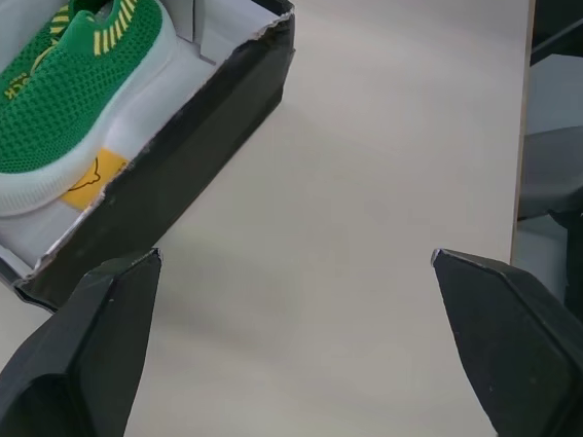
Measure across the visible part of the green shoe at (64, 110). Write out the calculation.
Real span ≈ 6.1 cm
Edges: (14, 61), (100, 145)
Apparent span = √((100 - 14)² + (145 - 61)²) = 120 px
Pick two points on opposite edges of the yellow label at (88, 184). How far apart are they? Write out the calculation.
Real span ≈ 3.6 cm
Edges: (70, 205), (116, 154)
Apparent span = √((116 - 70)² + (205 - 154)²) = 69 px
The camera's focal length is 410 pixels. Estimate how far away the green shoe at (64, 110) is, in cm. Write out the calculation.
Depth = focal length · real span / apparent span = 410 · 6.1 / 120 = 20.8 cm
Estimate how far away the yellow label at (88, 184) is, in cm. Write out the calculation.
Depth = focal length · real span / apparent span = 410 · 3.6 / 69 = 21.4 cm
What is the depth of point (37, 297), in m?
0.14
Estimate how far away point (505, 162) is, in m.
0.23
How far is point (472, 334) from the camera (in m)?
0.09
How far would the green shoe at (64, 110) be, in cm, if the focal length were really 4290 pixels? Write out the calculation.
Depth = focal length · real span / apparent span = 4290 · 6.1 / 120 = 218.1 cm
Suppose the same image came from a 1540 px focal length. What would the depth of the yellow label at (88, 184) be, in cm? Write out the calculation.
Depth = focal length · real span / apparent span = 1540 · 3.6 / 69 = 80.3 cm
